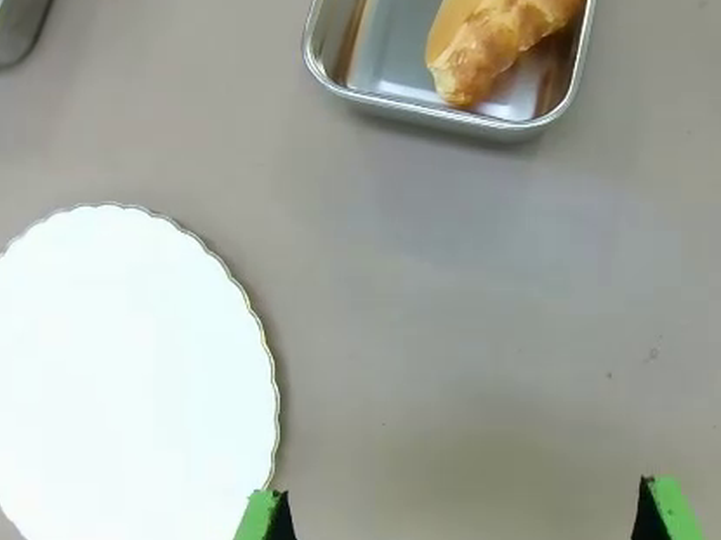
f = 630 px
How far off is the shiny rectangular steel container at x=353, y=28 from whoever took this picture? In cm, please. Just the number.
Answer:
32.7
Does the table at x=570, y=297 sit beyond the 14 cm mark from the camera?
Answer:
yes
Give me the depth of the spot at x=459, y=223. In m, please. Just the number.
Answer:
0.319
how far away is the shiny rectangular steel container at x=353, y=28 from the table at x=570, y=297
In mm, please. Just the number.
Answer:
185
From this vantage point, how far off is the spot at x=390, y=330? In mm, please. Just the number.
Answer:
321
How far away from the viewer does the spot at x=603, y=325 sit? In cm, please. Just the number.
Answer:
30.3
